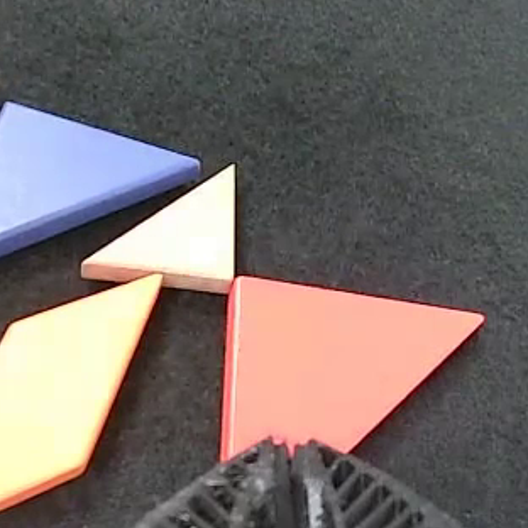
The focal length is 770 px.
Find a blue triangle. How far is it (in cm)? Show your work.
Location: (49, 175)
Edges: (22, 107), (71, 228)
Size in the image = √((71 − 22)² + (228 − 107)²) = 131 px
Real size ≈ 3.2 cm
Depth = focal length × real size ÷ size in the image = 770 × 3.2 ÷ 131 = 18.8 cm
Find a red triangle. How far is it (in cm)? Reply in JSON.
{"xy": [320, 361], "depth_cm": 17.8}
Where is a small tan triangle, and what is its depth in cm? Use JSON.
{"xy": [185, 244], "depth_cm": 18.1}
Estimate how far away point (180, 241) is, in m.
0.181
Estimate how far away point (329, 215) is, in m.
0.203
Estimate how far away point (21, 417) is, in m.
0.153
